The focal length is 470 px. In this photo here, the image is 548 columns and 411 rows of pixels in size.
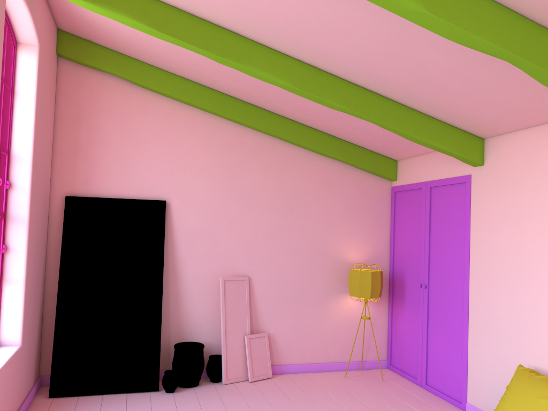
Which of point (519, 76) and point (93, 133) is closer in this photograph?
point (519, 76)

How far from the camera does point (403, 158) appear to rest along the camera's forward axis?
21.3 ft

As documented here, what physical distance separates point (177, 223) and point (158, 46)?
209cm

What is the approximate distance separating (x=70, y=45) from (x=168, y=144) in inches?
62.1

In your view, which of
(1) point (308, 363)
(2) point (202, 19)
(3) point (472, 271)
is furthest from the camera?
(1) point (308, 363)

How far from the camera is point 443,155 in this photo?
571 centimetres

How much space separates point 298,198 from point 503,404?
3.44 metres

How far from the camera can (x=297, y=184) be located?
6.42 metres

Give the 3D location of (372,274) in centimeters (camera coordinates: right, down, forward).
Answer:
(127, 82, 612)

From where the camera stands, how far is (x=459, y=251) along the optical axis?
17.6 feet

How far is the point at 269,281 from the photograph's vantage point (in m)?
6.26

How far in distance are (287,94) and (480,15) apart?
281 cm

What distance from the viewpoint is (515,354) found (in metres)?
4.50

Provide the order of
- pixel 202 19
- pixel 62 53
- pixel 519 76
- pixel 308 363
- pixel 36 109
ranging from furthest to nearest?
pixel 308 363
pixel 62 53
pixel 36 109
pixel 202 19
pixel 519 76

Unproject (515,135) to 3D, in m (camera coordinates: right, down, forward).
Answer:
(2.36, -0.74, 4.63)

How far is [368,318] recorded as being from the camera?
6238 millimetres

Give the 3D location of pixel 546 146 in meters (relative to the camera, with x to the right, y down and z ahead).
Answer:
(2.46, -0.58, 4.28)

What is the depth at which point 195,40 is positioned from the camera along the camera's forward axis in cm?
420

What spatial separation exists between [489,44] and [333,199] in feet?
12.5

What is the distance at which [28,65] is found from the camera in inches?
180

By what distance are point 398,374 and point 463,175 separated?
285cm

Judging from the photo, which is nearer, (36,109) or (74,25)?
(36,109)

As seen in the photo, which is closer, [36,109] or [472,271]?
[36,109]
